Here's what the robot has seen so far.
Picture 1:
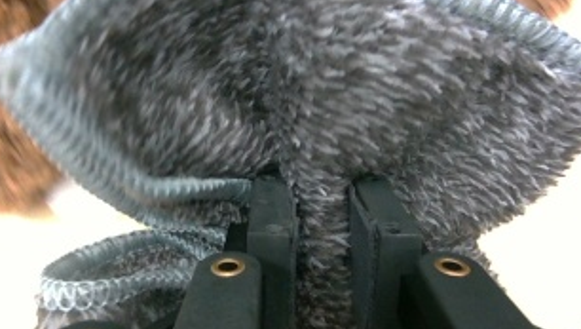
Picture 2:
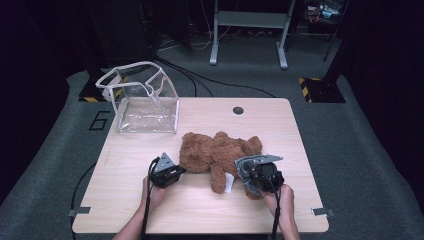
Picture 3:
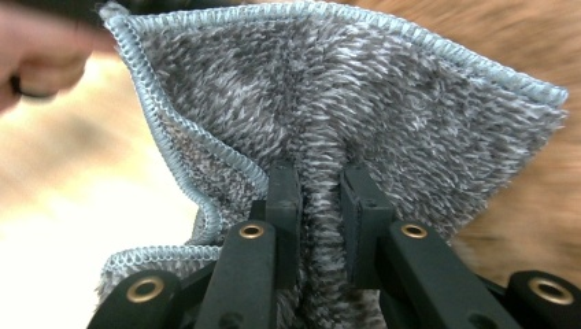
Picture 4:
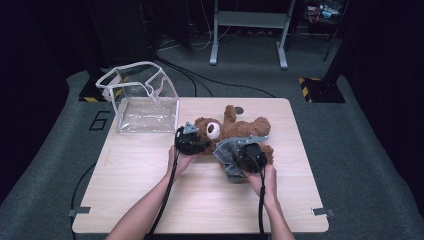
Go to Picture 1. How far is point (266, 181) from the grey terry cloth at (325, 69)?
0.032 m
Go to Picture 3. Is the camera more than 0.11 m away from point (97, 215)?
yes
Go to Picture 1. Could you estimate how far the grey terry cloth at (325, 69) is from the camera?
0.086 m
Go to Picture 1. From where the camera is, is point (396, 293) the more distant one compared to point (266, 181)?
no
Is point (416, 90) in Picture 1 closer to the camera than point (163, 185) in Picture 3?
yes
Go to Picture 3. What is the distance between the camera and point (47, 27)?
0.134 m
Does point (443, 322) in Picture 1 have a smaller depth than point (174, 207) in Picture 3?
yes
